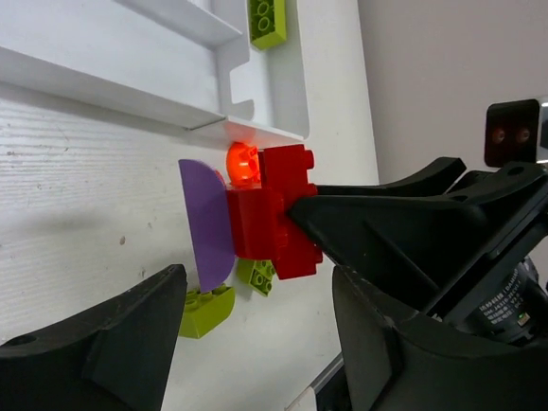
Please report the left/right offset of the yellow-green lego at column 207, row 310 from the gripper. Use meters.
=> Best guess: 0.044 meters left.
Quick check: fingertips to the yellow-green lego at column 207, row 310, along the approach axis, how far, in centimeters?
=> About 4.0 centimeters, forward only.
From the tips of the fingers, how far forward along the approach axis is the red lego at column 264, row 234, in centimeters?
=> 2.0 centimeters from the fingertips.
